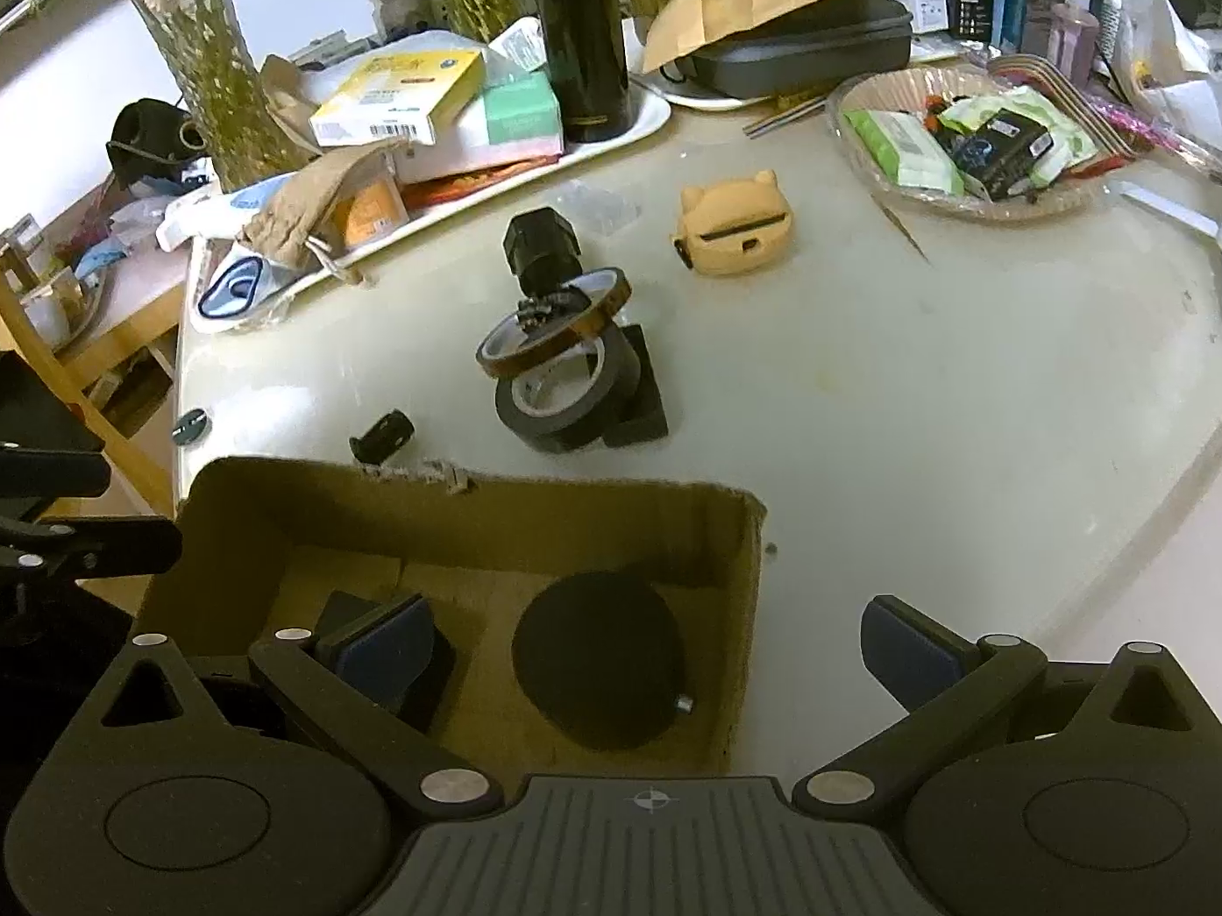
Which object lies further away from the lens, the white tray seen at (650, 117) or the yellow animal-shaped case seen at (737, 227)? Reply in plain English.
Out of the white tray seen at (650, 117) and the yellow animal-shaped case seen at (737, 227), the one further from the camera is the white tray.
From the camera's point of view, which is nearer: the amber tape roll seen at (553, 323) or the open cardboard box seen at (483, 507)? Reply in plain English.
Of the two, the amber tape roll seen at (553, 323) and the open cardboard box seen at (483, 507), the one nearest the camera is the open cardboard box.
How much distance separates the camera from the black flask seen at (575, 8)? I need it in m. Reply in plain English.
The depth of the black flask seen at (575, 8) is 0.417 metres.
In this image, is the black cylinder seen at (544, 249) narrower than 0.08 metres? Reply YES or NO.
YES
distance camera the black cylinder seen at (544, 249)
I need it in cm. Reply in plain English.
From the lens, the black cylinder seen at (544, 249) is about 36.5 centimetres away.
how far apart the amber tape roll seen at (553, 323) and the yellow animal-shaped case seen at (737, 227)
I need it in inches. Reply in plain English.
The direct distance between the amber tape roll seen at (553, 323) and the yellow animal-shaped case seen at (737, 227) works out to 4.7 inches.
